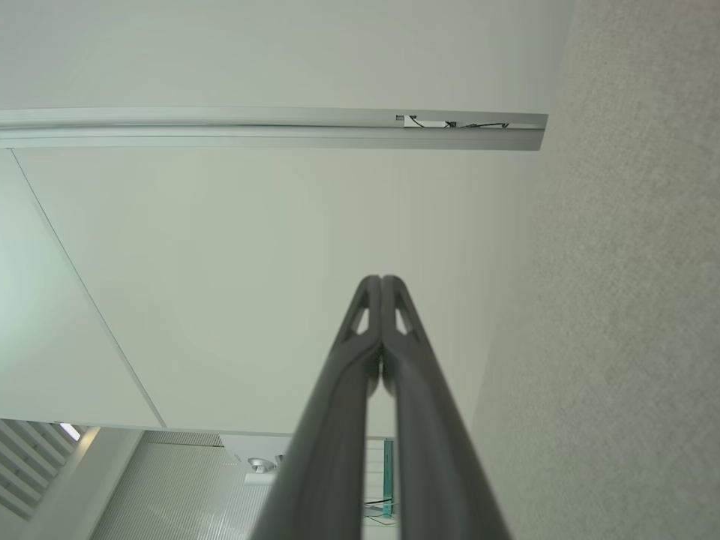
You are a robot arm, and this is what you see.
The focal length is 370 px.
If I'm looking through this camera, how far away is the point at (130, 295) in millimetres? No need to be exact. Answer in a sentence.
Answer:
It's 920 millimeters away.
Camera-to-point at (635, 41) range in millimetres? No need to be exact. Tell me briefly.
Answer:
Depth: 190 millimeters.
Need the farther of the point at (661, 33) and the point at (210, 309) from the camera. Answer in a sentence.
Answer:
The point at (210, 309) is more distant.
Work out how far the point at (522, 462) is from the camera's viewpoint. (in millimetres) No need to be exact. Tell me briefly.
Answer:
346 millimeters, roughly.
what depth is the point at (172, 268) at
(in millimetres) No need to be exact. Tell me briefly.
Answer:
Roughly 856 millimeters from the viewpoint.
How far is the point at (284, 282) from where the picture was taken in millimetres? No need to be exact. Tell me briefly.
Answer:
Approximately 854 millimeters.
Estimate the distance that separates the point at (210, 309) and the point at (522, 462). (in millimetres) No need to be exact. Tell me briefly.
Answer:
784 millimeters
